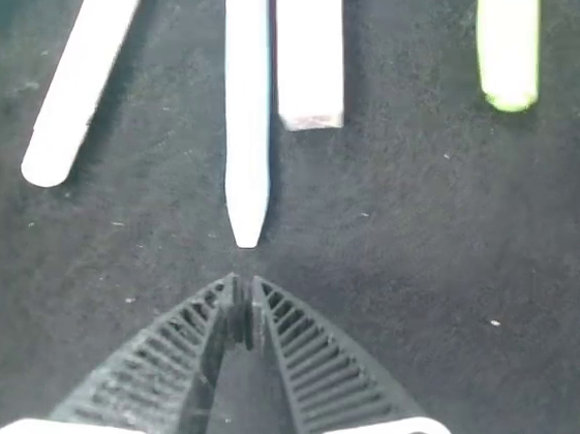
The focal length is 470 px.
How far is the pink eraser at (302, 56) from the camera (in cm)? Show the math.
True size: about 2.0 cm
Edges: (276, 56), (343, 56)
Apparent size = 343 - 276 = 67 px
Depth = focal length * true size / apparent size = 470 * 2.0 / 67 = 14.0 cm
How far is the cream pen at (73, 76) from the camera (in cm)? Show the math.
True size: about 1.6 cm
Edges: (56, 70), (103, 88)
Apparent size = sqrt((103 - 56)^2 + (88 - 70)^2) = 50 px
Depth = focal length * true size / apparent size = 470 * 1.6 / 50 = 15.0 cm
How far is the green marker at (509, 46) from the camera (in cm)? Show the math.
True size: about 1.8 cm
Edges: (477, 45), (539, 47)
Apparent size = sqrt((539 - 477)^2 + (47 - 45)^2) = 62 px
Depth = focal length * true size / apparent size = 470 * 1.8 / 62 = 13.6 cm
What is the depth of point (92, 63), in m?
0.15
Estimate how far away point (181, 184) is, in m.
0.15
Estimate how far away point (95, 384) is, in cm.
8.9
